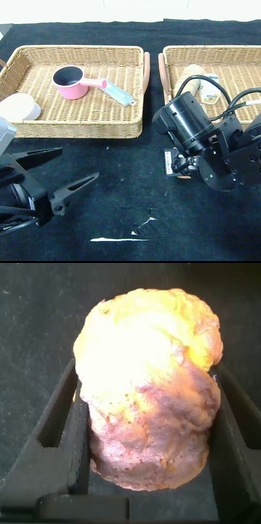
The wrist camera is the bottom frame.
required jaw opening for the bread roll at [148, 389]	4.3 centimeters
the bread roll at [148, 389] measured length	7.0 centimeters
